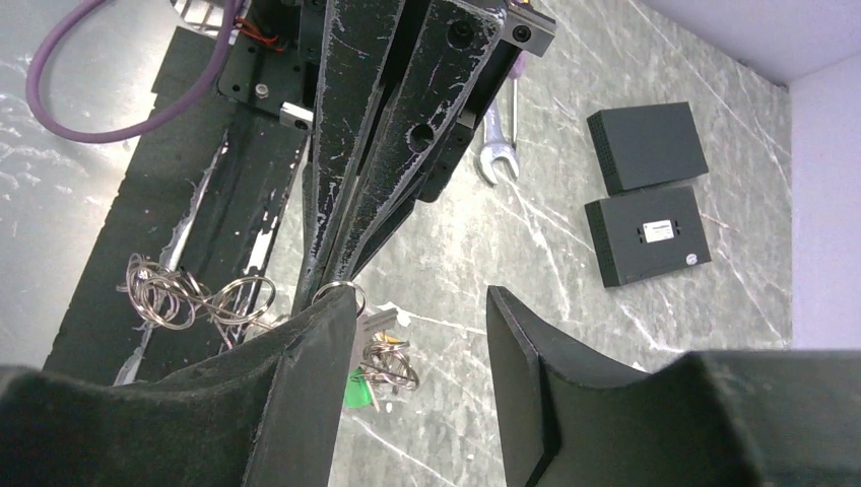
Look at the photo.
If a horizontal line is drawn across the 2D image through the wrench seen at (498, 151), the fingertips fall below it.
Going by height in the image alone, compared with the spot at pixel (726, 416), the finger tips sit higher.
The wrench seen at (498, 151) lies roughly 14 in from the fingertips.
